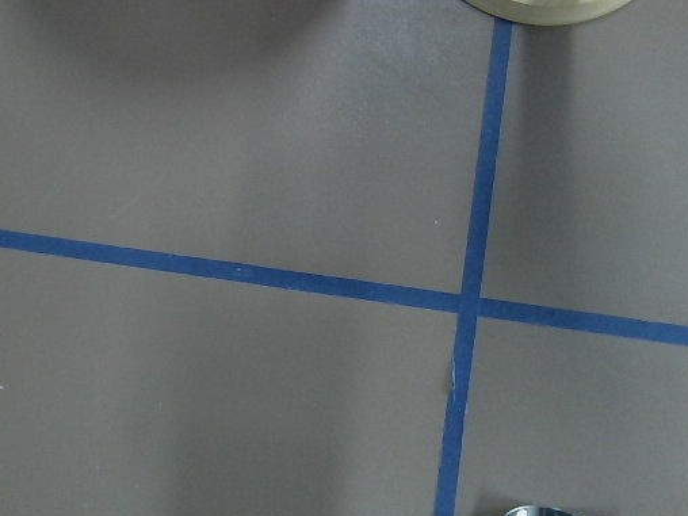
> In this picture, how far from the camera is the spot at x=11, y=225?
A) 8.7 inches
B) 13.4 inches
B)
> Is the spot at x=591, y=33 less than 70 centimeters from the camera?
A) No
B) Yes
B)
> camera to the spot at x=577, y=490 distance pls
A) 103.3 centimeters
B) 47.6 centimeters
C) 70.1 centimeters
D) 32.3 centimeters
D)
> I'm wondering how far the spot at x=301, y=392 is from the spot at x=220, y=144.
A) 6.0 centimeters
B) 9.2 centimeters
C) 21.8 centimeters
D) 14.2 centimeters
D)
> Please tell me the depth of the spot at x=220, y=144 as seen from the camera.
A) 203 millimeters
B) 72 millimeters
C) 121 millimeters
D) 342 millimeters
D)
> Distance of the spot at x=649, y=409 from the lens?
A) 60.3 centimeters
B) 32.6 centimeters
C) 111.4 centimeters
B)
